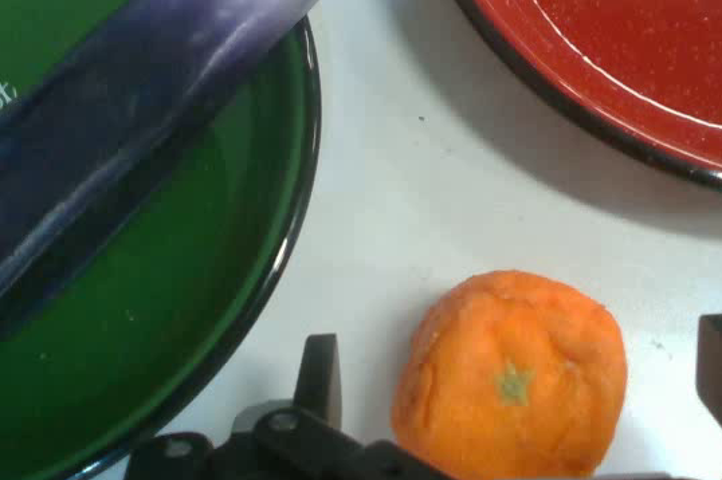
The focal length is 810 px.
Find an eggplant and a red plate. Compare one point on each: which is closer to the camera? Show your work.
Eggplant: pixel (113, 115), depth ~ 20.1 cm
Red plate: pixel (640, 6), depth ~ 26.1 cm
Compare the depths: 20.1 < 26.1
Closer to the camera: eggplant
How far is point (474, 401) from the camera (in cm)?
18.5
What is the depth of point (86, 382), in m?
0.230
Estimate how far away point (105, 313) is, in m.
0.236
